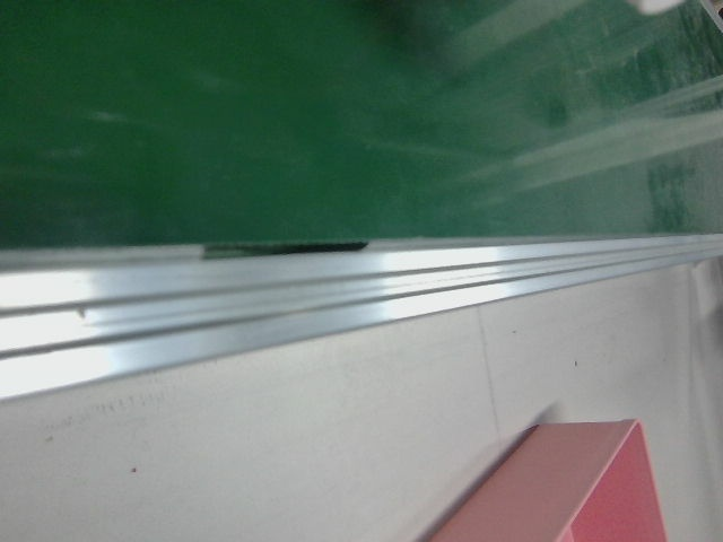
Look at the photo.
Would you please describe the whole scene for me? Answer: A glossy green surface with some pale reflections and smudges fills the upper part of the view, edged by a shiny silver metal strip with grooves. Below it is a pale wall-like surface with a few small marks, and a pink box-like object sits at the lower right.
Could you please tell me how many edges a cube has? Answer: Twelve edges.
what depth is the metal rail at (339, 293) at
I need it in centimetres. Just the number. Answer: 12.4
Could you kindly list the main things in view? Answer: I can see a glossy green surface, a grooved silver metal strip, a pale surface and a pink box-like object.
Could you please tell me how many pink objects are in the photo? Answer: There is one pink object.
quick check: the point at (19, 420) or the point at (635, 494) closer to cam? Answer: point at (19, 420)
